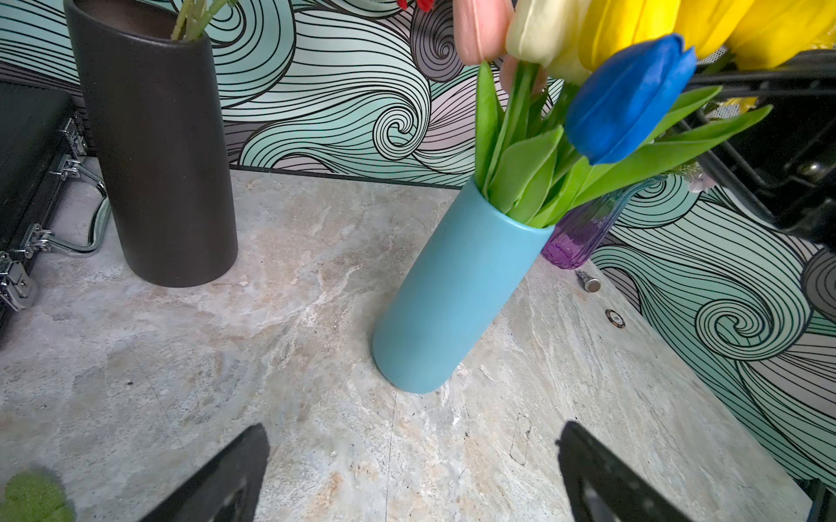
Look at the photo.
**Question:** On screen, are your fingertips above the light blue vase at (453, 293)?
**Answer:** No.

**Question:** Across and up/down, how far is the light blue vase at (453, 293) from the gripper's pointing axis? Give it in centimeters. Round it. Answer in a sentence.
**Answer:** The sideways and vertical offset from the gripper's axis to the light blue vase at (453, 293) is 3 centimeters right and 4 centimeters down.

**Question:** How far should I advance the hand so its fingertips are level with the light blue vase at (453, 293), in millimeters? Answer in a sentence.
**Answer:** In the pointing direction, the distance still to close between the jaws and the light blue vase at (453, 293) is 140 millimeters.

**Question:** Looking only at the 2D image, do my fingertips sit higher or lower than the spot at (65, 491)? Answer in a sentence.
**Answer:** In the 2D image, the fingertips appear higher than the spot at (65, 491).

